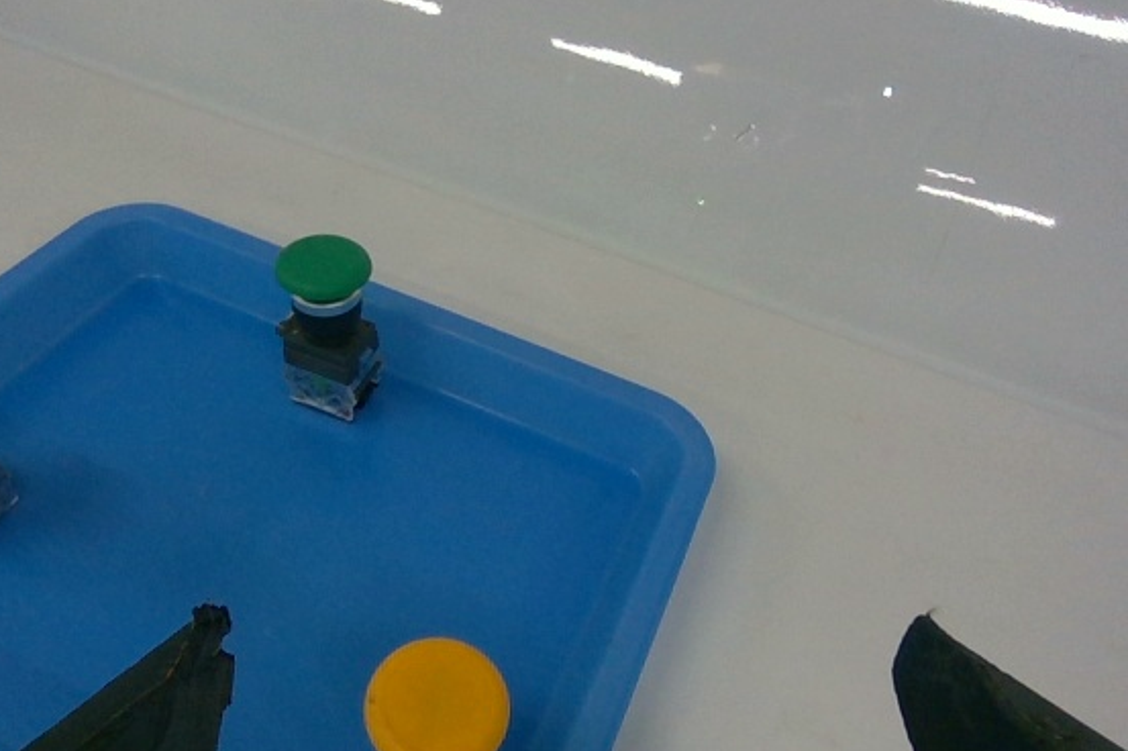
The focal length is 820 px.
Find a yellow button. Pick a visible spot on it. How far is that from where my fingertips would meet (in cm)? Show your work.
Where the fingertips would meet: at (561, 649), depth ≈ 10.1 cm
Yellow button: at (437, 694), depth ≈ 21.7 cm
Ahead = object depth - fingertip depth = 21.7 - 10.1 = 11.6 cm
Right of the fingertips ≈ -2.3 cm
Down from the fingertips ≈ 3.8 cm
Straight-line distance = √(ahead² + right² + down²) = √(11.6² + (-2.3)² + 3.8²) = 12.4 cm
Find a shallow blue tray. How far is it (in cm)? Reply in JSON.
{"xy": [508, 501], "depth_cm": 35.1}
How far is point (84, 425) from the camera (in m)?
0.356
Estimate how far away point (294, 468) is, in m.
0.352
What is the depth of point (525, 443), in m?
0.372
